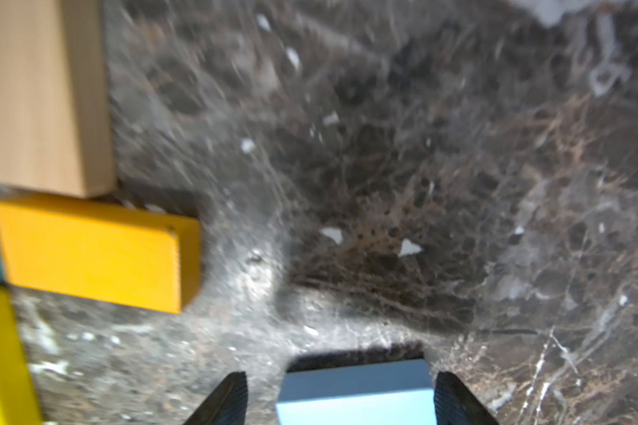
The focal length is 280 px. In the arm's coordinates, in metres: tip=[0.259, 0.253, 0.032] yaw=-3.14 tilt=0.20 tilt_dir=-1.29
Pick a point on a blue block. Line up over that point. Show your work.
Blue block: pixel (352, 410)
Going straight down, the gripper lands at: (343, 341)
Gap right in the image ≈ 0.004 m
Gap up in the image ≈ -0.016 m
Image right, in the arm's axes = (cos(yaw), sin(yaw)) = (cos(-3.14), sin(-3.14)) = (-1.000, -0.002)
Image up, in the arm's axes = (-sin(yaw), cos(yaw)) = (0.002, -1.000)
Move = gap right × image right + gap up × image up = 0.004 × (-1.000, -0.002) + (-0.016) × (0.002, -1.000) = (-0.004, 0.016) m
Goal = tip + move = (0.259, 0.253) + (-0.004, 0.016) = (0.255, 0.269) m
Distance to move = √((-0.004)² + 0.016²) = 0.016 m
Lined up before the move (within 0.02 m)? 0.016 < 0.02, so yes
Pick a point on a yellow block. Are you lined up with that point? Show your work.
Yellow block: pixel (77, 247)
Going straight down, the gripper lands at: (343, 341)
Gap right in the image ≈ -0.086 m
Gap up in the image ≈ 0.043 m
Image right, in the arm's axes = (cos(yaw), sin(yaw)) = (cos(-3.14), sin(-3.14)) = (-1.000, -0.002)
Image up, in the arm's axes = (-sin(yaw), cos(yaw)) = (0.002, -1.000)
Move = gap right × image right + gap up × image up = -0.086 × (-1.000, -0.002) + 0.043 × (0.002, -1.000) = (0.086, -0.043) m
Goal = tip + move = (0.259, 0.253) + (0.086, -0.043) = (0.345, 0.210) m
Distance to move = √(0.086² + (-0.043)²) = 0.096 m
Lined up (within 0.02 m)? 0.096 ≥ 0.02, so no
